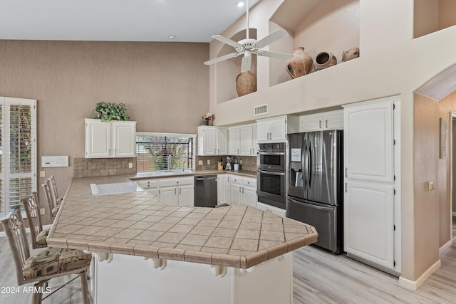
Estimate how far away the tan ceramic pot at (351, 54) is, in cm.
323.0
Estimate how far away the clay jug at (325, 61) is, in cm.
366.2
